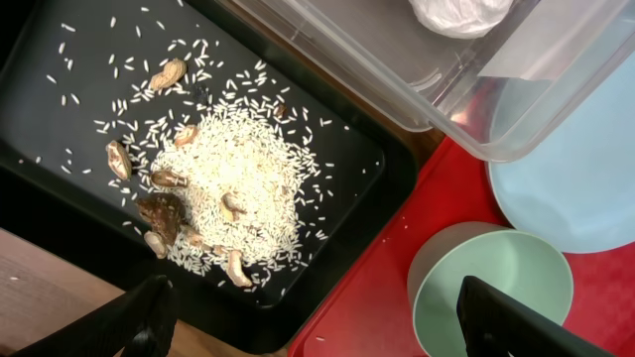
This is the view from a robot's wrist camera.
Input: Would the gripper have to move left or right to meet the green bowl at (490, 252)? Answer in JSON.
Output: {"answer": "right"}
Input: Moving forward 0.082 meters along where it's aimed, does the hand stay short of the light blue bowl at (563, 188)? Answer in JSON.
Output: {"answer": true}
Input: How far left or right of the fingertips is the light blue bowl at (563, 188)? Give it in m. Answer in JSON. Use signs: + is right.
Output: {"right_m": 0.197}
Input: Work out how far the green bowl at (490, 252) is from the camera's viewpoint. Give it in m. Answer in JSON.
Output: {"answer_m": 0.267}
